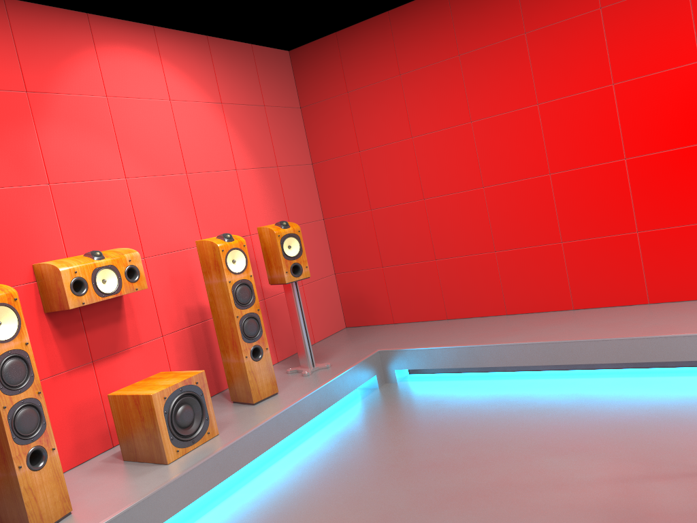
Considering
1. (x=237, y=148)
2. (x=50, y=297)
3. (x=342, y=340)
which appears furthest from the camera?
(x=342, y=340)

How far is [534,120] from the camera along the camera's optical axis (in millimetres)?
4299

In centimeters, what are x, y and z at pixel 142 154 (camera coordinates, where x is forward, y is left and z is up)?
(381, 130, 67)

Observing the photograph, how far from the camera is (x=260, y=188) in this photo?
15.5 feet

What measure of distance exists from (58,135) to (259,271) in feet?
5.70

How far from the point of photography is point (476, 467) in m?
2.81

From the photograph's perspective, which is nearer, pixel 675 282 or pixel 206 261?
pixel 206 261

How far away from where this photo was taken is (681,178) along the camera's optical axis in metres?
3.89

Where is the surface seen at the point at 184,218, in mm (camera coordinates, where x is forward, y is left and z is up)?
(4039, 1095, 285)

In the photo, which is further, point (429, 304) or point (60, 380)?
point (429, 304)

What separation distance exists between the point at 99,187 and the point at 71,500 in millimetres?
1716

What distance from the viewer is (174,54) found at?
13.6 ft

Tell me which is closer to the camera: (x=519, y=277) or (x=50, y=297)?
(x=50, y=297)

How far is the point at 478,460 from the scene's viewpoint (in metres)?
2.88

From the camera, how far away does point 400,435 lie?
3378 mm

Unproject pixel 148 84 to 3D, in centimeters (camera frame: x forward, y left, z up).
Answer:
(393, 130, 115)

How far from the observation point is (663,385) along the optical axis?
3.32 meters

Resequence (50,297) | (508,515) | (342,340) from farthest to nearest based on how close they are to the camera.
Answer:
(342,340) → (50,297) → (508,515)

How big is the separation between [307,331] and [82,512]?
1.89m

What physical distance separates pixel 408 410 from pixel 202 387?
1.30 metres

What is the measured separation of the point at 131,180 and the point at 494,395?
259 cm

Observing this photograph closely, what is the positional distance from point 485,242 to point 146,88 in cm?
266

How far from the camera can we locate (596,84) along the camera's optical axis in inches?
160
